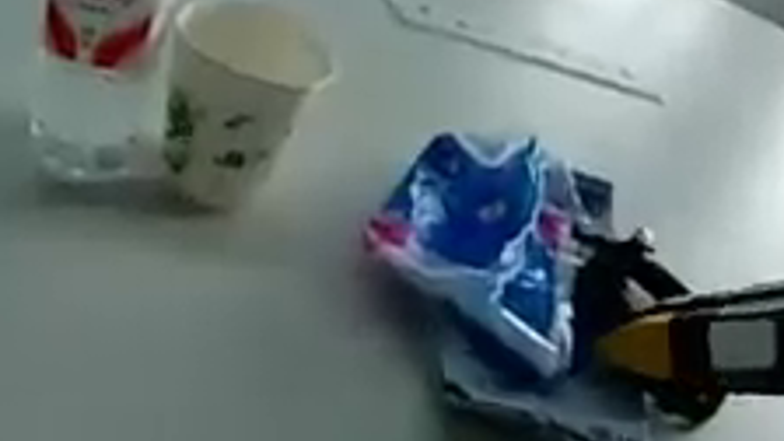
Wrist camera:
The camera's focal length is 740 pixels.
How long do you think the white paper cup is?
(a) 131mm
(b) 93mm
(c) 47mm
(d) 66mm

b

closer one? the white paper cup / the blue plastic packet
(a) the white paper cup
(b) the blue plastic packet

a

